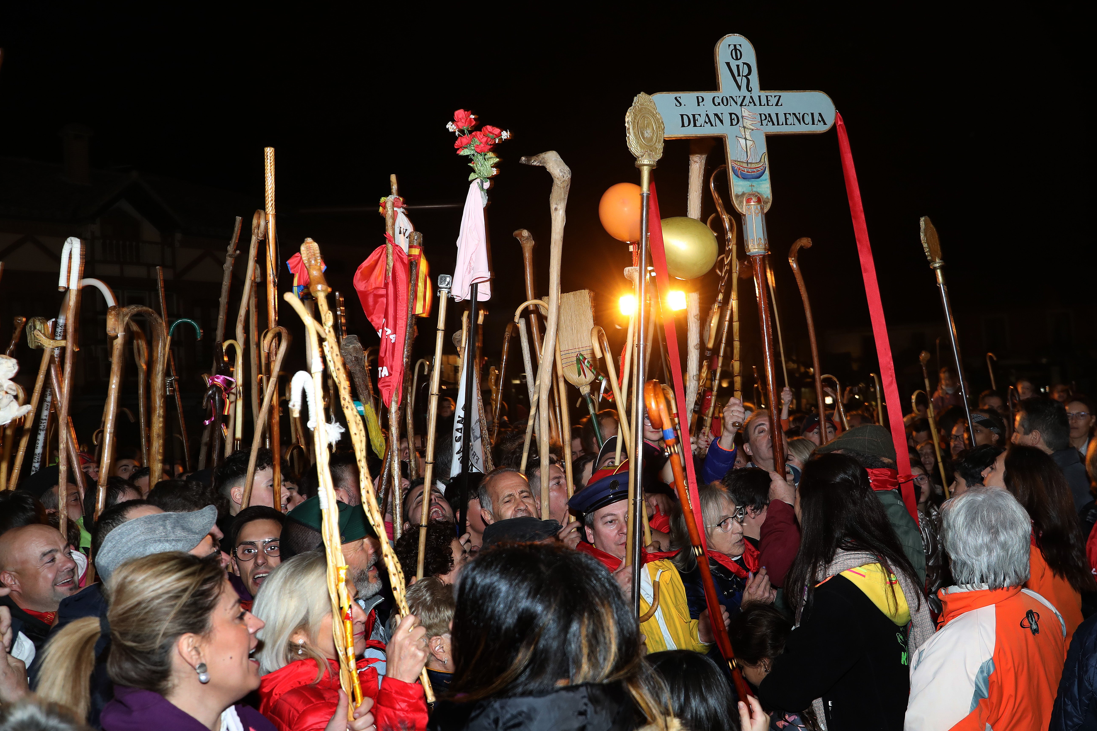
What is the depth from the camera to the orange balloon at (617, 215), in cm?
488.7
